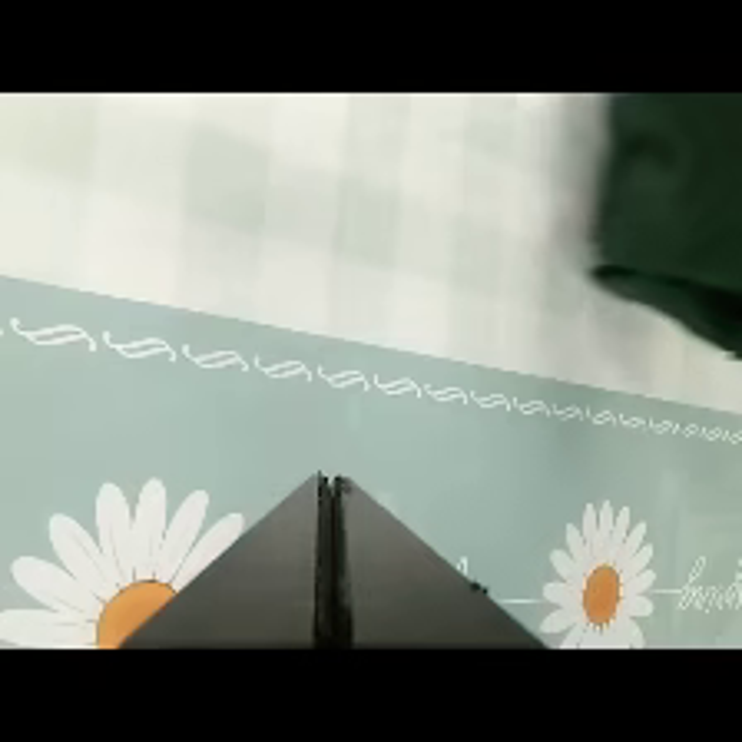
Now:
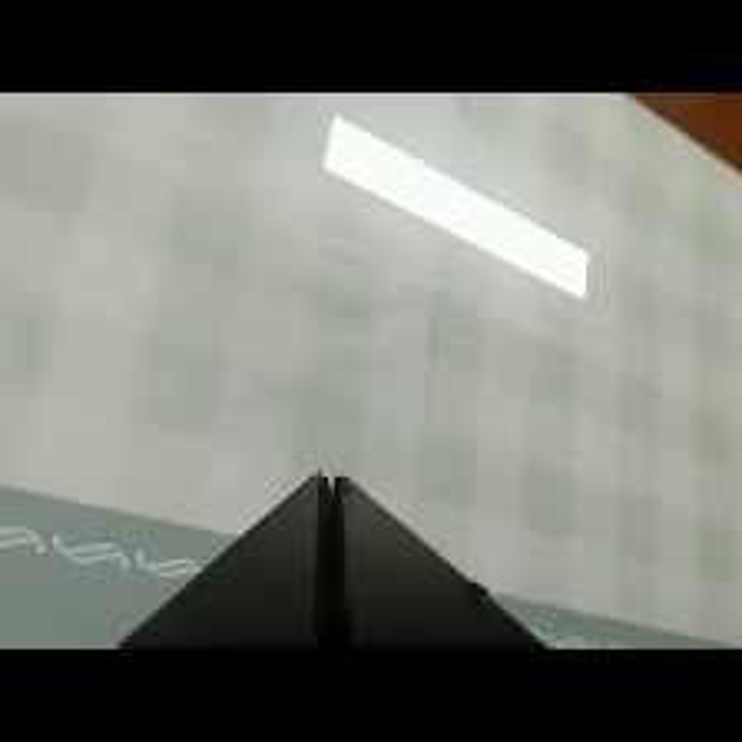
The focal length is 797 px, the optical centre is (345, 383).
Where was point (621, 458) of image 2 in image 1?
[552, 218]
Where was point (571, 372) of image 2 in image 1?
[504, 121]
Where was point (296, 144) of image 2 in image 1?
out of view
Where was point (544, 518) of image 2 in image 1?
[471, 282]
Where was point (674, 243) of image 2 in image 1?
out of view
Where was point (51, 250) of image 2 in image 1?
out of view
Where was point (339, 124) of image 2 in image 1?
out of view
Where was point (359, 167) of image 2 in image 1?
out of view
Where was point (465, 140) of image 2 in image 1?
out of view
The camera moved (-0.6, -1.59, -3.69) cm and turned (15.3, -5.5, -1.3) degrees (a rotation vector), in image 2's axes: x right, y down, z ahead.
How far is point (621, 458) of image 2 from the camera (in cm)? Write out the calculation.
In image 1: (552, 218)
Lens distortion: small
Without the rotation = (552, 218) rotated by (-15.3, 5.5, 1.3) degrees = (633, 437)
Parallax in y = 437 − 458 = -21 px
Pixels from centre = 437 − 383 = 54 px
Depth = (focal length × move down − pixels from centre × move ahead) / parallax = (797 × (-1.59) − 54 × (-3.69)) / (-21) = (-1267.23 − (-199.26)) / (-21) = -1067.97 / (-21) = 50.9 cm
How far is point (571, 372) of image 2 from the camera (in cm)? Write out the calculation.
In image 1: (504, 121)
Lens distortion: small
Without the rotation = (504, 121) rotated by (-15.3, 5.5, 1.3) degrees = (579, 344)
Parallax in y = 344 − 372 = -28 px
Pixels from centre = 344 − 383 = -39 px
Depth = (focal length × move down − pixels from centre × move ahead) / parallax = (797 × (-1.59) − (-39) × (-3.69)) / (-28) = (-1267.23 − 143.91) / (-28) = -1411.14 / (-28) = 50.4 cm
